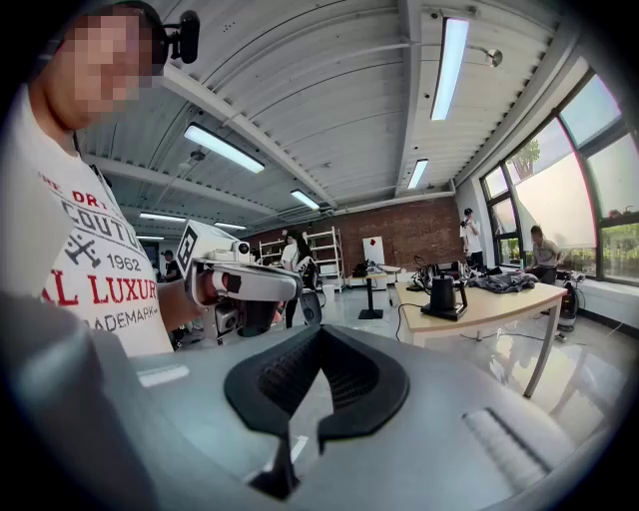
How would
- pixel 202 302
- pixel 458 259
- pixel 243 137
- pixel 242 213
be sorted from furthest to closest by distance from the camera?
1. pixel 242 213
2. pixel 458 259
3. pixel 243 137
4. pixel 202 302

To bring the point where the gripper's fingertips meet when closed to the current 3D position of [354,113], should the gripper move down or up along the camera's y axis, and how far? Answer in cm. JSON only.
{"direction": "up", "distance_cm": 180.9}

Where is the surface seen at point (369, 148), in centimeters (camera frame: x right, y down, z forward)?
(82.3, -177.5, 220.6)

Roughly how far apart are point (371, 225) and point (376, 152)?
7.819ft

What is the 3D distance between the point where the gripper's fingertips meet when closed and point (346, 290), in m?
4.480

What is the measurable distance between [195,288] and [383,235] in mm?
4662

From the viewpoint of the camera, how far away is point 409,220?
4.027 meters

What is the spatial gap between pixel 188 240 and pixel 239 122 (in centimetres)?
200.0

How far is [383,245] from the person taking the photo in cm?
430.9

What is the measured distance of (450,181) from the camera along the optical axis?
10.651 ft

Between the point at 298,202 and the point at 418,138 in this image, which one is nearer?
the point at 418,138

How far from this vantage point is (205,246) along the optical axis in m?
0.164

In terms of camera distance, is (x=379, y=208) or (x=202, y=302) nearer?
(x=202, y=302)

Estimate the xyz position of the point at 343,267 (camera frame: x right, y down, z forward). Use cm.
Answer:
(71.4, 50.5, 475.5)

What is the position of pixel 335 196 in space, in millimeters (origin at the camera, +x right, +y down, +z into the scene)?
(415, -1624, 4190)

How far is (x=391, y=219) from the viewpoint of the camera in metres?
4.212

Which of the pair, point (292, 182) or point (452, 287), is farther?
point (292, 182)

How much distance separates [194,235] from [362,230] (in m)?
4.654

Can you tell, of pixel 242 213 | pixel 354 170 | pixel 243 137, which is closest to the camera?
pixel 243 137

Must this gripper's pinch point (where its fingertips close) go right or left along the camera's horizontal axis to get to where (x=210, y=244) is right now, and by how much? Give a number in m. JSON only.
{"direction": "left", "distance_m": 0.139}

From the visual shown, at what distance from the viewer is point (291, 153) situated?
2199 millimetres

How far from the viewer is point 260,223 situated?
5.328 meters

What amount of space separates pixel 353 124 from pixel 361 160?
3.097 feet

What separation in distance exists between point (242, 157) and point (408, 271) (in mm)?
4687

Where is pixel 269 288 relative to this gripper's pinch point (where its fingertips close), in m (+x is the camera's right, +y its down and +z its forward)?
(-0.048, -0.015, 0.043)

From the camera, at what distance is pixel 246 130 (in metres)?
1.400

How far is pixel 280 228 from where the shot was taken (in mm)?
5211
